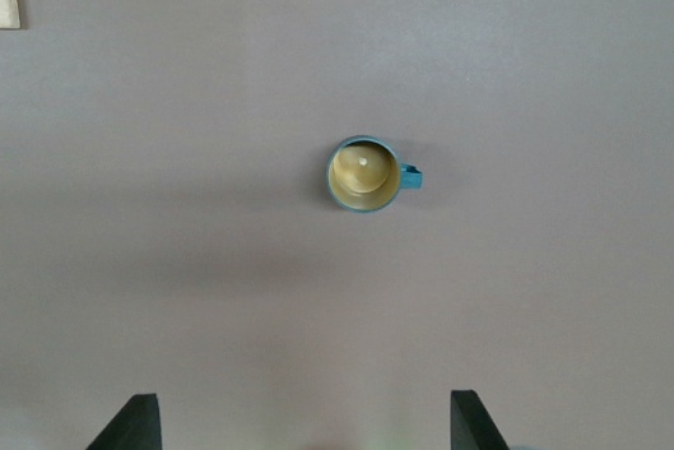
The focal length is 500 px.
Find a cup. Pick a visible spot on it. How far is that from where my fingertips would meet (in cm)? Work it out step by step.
Where the fingertips would meet: at (305, 400), depth ≈ 16.4 cm
Cup: at (367, 175), depth ≈ 61.5 cm
Ahead = object depth - fingertip depth = 61.5 - 16.4 = 45.1 cm
Right of the fingertips ≈ 4.7 cm
Down from the fingertips ≈ -11.7 cm
Total distance = √(ahead² + right² + down²) = √(45.1² + 4.7² + (-11.7)²) = 46.8 cm
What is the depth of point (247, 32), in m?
0.59
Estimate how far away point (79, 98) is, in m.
0.61
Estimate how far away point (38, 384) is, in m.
0.71
